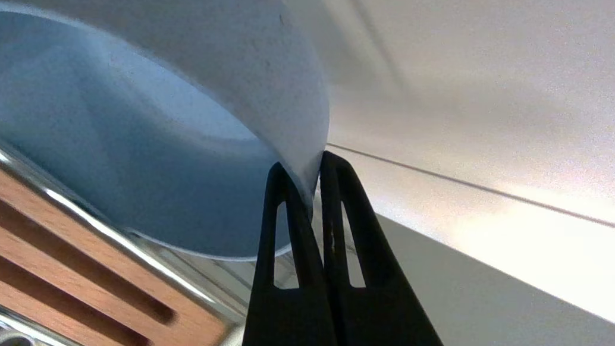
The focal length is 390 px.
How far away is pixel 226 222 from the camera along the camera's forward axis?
0.583ft

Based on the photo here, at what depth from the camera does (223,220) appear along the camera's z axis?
17.8 centimetres

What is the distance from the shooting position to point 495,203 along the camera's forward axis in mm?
361

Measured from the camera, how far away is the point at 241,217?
0.579ft

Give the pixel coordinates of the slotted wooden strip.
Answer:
(35,250)

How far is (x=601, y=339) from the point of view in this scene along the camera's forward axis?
205mm
